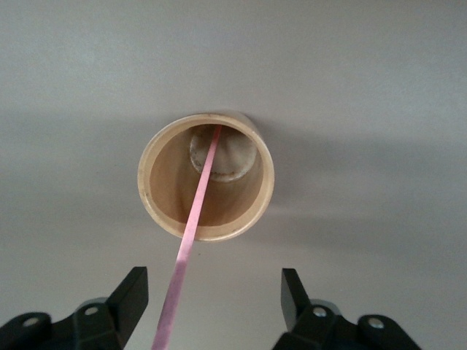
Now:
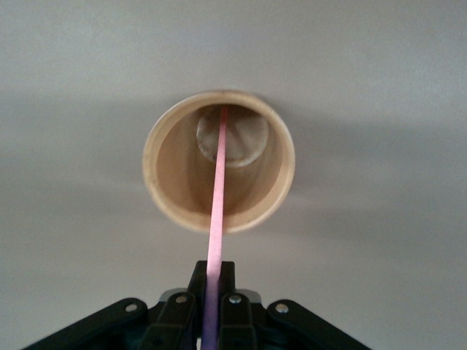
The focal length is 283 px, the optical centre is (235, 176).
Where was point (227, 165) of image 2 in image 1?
[217, 180]
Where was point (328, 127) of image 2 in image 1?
[313, 144]
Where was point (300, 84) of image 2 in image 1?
[286, 105]
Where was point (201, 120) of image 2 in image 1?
[193, 138]
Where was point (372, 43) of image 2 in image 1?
[351, 68]
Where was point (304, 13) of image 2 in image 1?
[288, 41]
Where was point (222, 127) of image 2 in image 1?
[213, 144]
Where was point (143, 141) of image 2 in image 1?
[139, 157]
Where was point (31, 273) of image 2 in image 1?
[29, 284]
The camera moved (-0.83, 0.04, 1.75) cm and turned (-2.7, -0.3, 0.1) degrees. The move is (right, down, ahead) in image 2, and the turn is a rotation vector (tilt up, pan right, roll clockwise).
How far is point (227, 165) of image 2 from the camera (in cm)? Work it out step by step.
Match in image 1: (217, 180)
Lens distortion: small
Without the rotation = (217, 180) rotated by (2.7, 0.3, -0.1) degrees = (218, 167)
Disparity in x = 218 − 227 = -9 px, too small to triangulate
Depth ≈ 26.9 cm
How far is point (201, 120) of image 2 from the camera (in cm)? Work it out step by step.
Match in image 1: (193, 138)
Lens distortion: small
Without the rotation = (193, 138) rotated by (2.7, 0.3, -0.1) degrees = (194, 124)
Disparity in x = 194 − 201 = -7 px, too small to triangulate
Depth ≈ 26.1 cm
